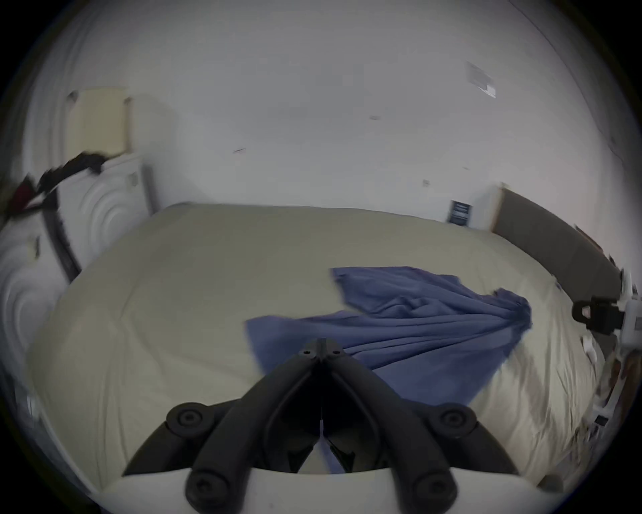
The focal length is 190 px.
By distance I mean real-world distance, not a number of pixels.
A straight line from the spot at (405, 256) to the spot at (207, 142) would be 86.2 cm long.
A straight line from the spot at (175, 224) to the spot at (272, 273) would be 34.7 cm long.
A straight line from the spot at (269, 102) to the spot at (256, 109) would be 5.7 cm long.
The spot at (175, 224) lies at roughly 41.5 cm from the camera.
The spot at (269, 102) appears at a camera distance of 51.5 cm.
The image puts the spot at (207, 142) at a depth of 62.1 cm.
